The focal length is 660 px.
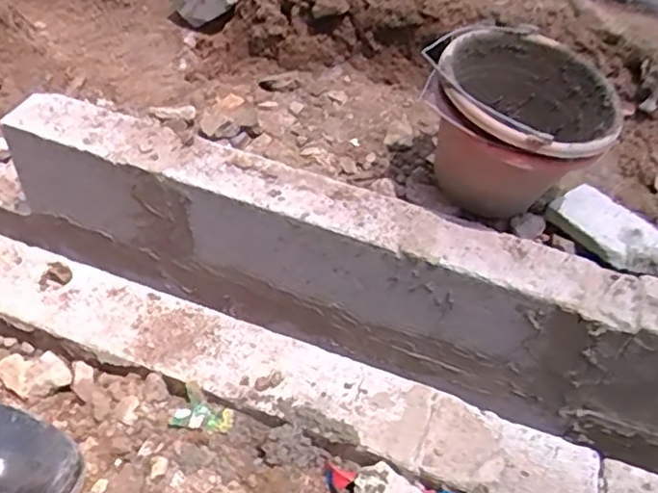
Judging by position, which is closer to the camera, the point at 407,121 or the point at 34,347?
the point at 34,347

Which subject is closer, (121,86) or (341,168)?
(341,168)

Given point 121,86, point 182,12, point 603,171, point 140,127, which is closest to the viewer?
point 140,127

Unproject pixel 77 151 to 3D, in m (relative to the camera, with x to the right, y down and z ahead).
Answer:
(-0.365, -0.138, 0.952)

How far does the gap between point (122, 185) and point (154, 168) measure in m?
0.067

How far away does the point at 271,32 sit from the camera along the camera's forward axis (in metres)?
1.526

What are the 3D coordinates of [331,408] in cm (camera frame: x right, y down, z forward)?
(0.3, 17.1, 69.3)

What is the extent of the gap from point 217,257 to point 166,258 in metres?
0.105

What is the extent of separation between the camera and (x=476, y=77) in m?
0.998

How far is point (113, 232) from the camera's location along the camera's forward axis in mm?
1069

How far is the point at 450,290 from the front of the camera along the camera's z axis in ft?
2.940

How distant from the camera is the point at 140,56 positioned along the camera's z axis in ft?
5.255

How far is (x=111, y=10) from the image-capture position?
1.607m

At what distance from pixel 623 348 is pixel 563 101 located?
14.29 inches

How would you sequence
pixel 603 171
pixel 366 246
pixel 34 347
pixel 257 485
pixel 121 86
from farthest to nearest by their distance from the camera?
pixel 121 86, pixel 603 171, pixel 366 246, pixel 34 347, pixel 257 485

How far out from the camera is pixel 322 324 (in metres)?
1.035

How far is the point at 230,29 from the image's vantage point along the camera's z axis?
159.5cm

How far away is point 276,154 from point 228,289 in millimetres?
231

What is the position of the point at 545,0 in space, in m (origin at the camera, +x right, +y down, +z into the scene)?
(0.477, -0.542, 1.446)

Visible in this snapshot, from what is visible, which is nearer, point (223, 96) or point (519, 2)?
point (223, 96)

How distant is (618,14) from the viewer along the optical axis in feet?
5.098

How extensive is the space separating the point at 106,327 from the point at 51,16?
3.970 feet

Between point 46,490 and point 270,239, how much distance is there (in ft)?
1.488
